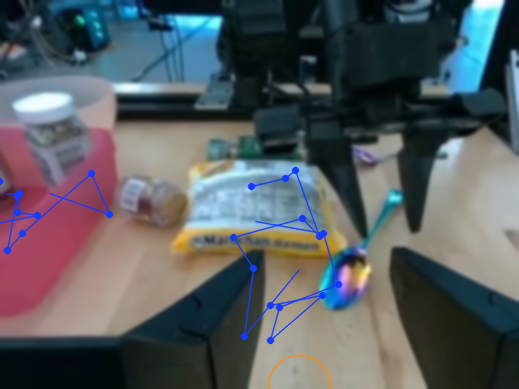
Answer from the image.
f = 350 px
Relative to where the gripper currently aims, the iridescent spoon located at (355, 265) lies 3.7 cm to the right and 8.3 cm down.
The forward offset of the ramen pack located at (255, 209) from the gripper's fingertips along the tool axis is 17.6 cm.
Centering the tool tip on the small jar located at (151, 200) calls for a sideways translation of 13.8 cm to the left.
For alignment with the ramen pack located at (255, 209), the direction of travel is left.
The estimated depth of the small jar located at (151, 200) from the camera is 31.5 cm.
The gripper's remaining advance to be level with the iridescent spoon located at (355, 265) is 13.6 cm.
